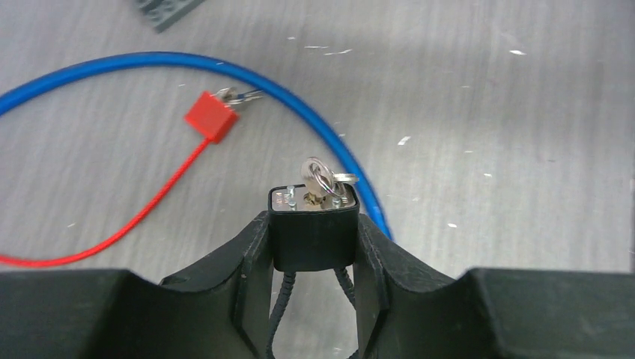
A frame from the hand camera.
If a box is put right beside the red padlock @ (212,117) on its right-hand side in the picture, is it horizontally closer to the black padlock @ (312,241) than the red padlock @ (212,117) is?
yes
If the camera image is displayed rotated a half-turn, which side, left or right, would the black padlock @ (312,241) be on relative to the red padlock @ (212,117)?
left
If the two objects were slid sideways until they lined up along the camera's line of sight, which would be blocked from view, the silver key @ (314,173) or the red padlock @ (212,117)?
the red padlock
